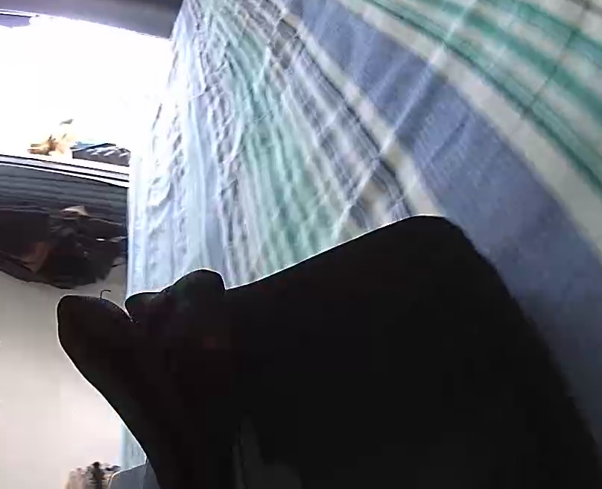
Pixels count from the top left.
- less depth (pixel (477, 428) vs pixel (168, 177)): pixel (477, 428)
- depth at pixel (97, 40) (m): 2.64
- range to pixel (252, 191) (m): 0.50
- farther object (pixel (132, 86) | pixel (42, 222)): pixel (132, 86)
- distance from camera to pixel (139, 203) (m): 1.29
